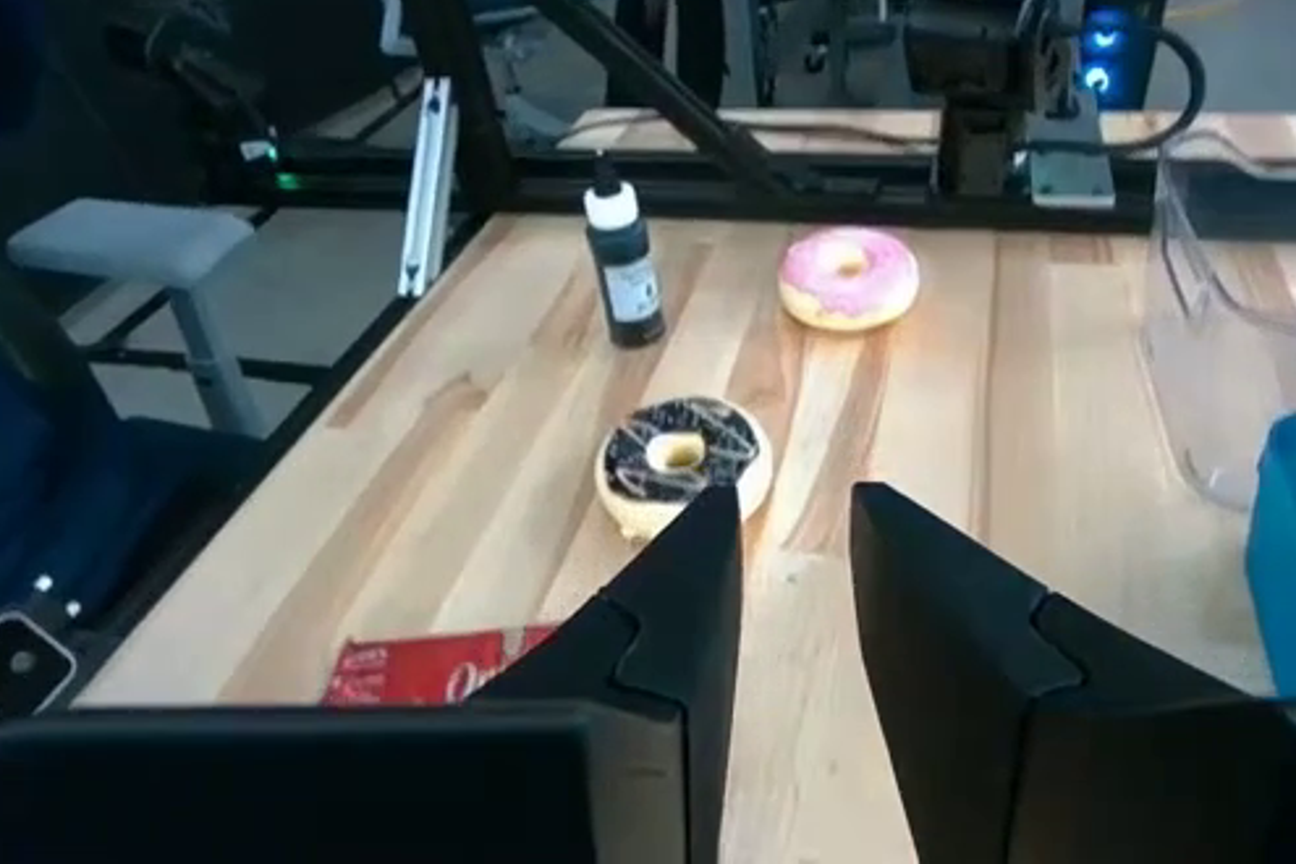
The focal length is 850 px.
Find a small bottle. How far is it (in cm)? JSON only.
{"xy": [616, 231], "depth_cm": 45.9}
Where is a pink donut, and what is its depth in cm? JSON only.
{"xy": [849, 276], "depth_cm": 50.2}
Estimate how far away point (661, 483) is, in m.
0.385
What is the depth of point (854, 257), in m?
0.512
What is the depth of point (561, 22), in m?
0.548
